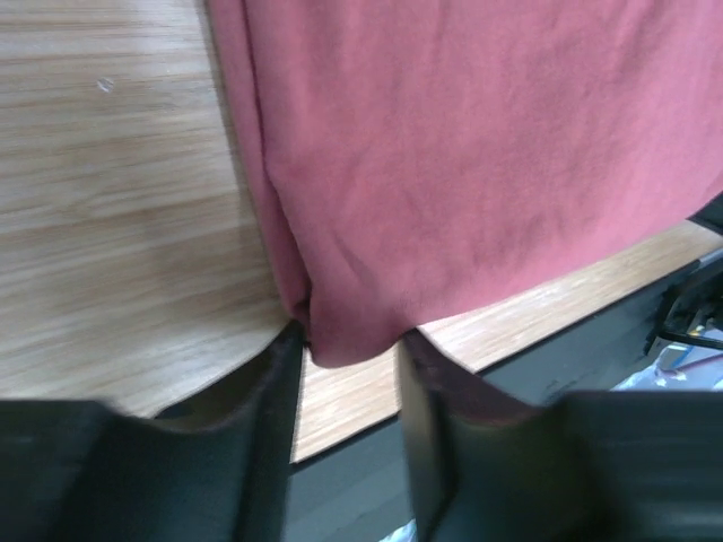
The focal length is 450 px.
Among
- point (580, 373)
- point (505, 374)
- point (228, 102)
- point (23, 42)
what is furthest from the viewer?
point (580, 373)

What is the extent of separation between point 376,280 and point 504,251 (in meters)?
0.05

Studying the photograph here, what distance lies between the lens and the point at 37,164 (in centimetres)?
9.0

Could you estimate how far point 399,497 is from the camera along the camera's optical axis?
25.5cm

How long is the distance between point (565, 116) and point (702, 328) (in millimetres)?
344

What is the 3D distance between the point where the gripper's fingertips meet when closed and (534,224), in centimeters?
7.6

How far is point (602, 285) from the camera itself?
27.1 centimetres

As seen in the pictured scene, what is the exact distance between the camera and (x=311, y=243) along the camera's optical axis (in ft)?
0.40

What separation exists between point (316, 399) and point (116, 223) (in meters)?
0.10

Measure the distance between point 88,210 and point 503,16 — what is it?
0.376 feet

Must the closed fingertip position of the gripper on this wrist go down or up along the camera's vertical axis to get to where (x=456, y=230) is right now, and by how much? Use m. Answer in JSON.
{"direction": "up", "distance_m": 0.032}

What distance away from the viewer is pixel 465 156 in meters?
0.13

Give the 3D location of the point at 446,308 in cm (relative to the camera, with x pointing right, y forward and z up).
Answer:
(3.0, 15.6, -1.2)

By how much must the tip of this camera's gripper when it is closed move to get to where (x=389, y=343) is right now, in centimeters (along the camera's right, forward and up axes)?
(1.2, 0.1, -0.6)

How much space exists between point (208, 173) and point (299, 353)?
59 millimetres

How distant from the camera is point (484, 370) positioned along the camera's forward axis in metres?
0.24

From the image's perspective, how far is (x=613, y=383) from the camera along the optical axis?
369mm

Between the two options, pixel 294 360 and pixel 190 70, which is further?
pixel 294 360

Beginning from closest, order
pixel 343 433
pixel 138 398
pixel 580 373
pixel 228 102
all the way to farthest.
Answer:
pixel 228 102 → pixel 138 398 → pixel 343 433 → pixel 580 373

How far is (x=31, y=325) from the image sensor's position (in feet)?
0.34

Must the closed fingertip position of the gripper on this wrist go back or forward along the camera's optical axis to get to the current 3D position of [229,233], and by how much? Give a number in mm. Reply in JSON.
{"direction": "back", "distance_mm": 29}

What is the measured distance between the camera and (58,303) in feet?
0.34

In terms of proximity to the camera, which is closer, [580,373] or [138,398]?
[138,398]

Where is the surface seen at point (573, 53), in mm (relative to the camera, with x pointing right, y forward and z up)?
(65, 136, 68)

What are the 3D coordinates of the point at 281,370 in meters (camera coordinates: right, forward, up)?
(-0.018, 0.101, -0.022)

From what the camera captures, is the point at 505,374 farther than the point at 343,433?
Yes

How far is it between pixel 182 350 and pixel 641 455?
124 mm
